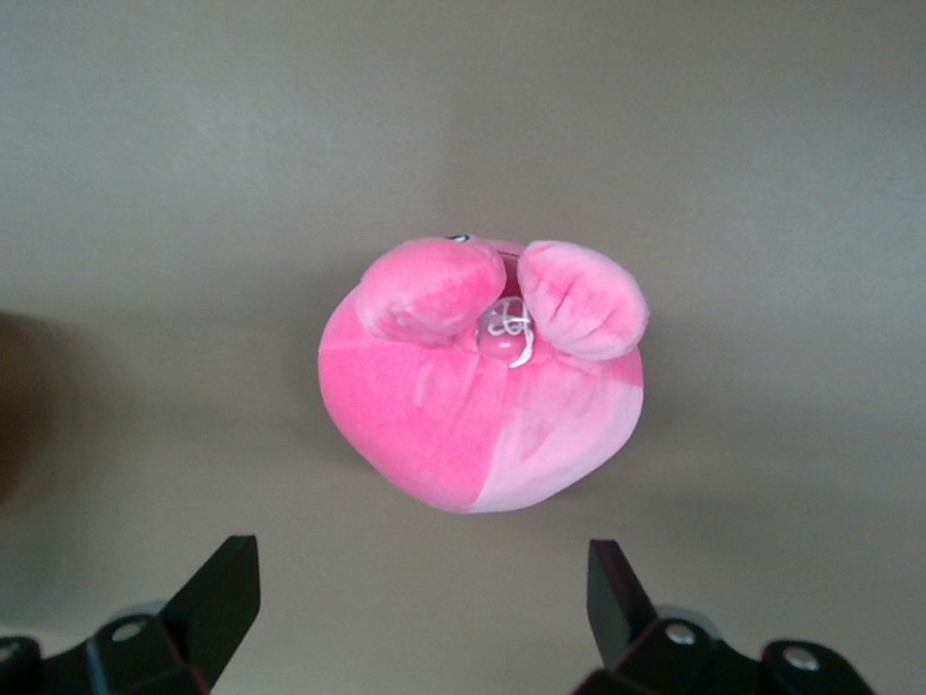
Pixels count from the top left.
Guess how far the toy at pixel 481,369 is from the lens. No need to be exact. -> 24 centimeters
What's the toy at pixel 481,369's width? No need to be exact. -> 18 centimeters
